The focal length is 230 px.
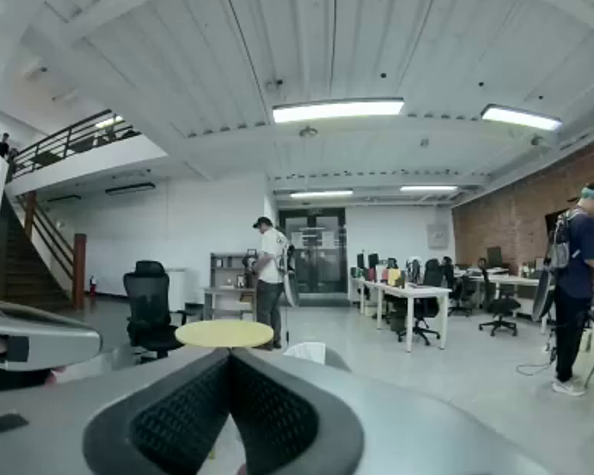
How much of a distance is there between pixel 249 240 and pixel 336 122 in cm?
226.3

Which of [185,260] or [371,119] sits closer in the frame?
[371,119]

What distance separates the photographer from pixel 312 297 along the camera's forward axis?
223.67 inches

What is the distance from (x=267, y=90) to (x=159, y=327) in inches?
105.09

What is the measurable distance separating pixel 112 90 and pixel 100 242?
388.7 centimetres

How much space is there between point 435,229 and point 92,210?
8243 millimetres

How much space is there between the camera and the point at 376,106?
6.279 feet

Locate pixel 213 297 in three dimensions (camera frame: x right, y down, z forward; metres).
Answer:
(-1.406, 1.035, 3.683)

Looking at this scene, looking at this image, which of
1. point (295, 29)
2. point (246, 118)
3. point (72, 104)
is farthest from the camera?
point (72, 104)

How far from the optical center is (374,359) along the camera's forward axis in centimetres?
254.5

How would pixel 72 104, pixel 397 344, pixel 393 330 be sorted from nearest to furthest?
pixel 397 344
pixel 393 330
pixel 72 104

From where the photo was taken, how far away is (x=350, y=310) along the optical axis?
5345mm

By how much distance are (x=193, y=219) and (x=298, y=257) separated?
111.38 inches

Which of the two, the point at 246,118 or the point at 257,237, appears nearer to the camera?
the point at 246,118

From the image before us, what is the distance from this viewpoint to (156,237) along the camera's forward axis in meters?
3.865

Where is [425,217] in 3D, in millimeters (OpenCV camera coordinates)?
(3197, -486, 5665)

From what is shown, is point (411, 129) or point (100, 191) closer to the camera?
point (411, 129)

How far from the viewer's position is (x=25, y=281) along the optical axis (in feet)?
6.379

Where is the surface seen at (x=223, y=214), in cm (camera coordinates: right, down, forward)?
(-128.7, -41.6, 393.8)

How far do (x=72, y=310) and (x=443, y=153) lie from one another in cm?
649.5

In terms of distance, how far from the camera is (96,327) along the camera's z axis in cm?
195.1

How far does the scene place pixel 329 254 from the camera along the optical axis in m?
5.792

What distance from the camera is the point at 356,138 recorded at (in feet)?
10.643
